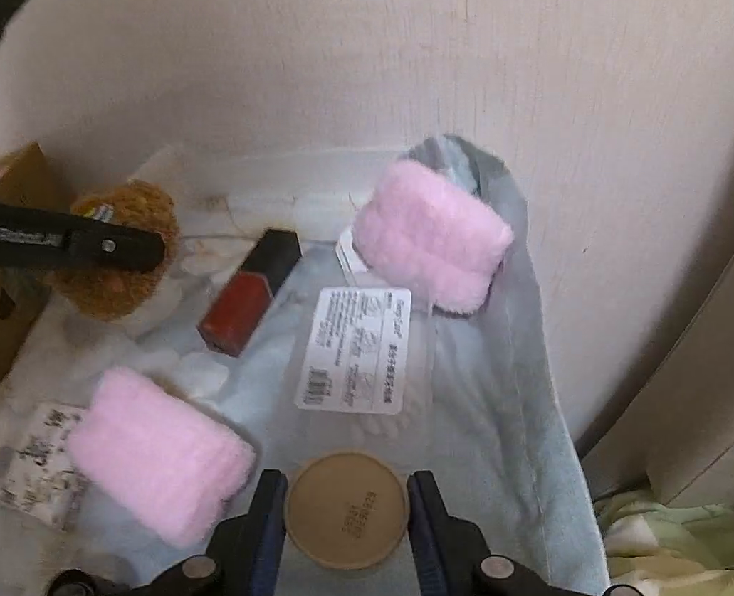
The depth of the spot at (636, 273) is 320 mm.
Relative to the camera, the spot at (624, 320) sits at a depth of 360 mm.
Of the pair the spot at (413, 594) and the spot at (591, 208), the one farther out is the spot at (591, 208).
